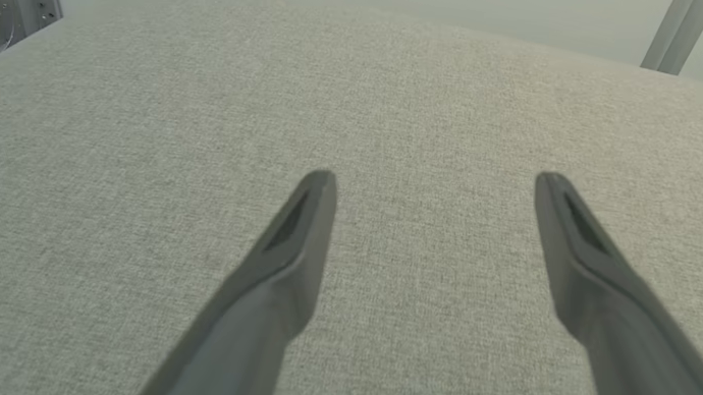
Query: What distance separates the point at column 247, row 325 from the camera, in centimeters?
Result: 7.6 cm
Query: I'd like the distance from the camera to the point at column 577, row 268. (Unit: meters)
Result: 0.075 m
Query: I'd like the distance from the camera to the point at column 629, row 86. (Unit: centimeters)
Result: 38.3 cm
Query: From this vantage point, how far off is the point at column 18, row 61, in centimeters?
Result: 33.6 cm
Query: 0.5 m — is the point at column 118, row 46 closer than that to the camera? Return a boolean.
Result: True
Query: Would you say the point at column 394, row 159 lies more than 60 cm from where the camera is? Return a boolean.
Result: False
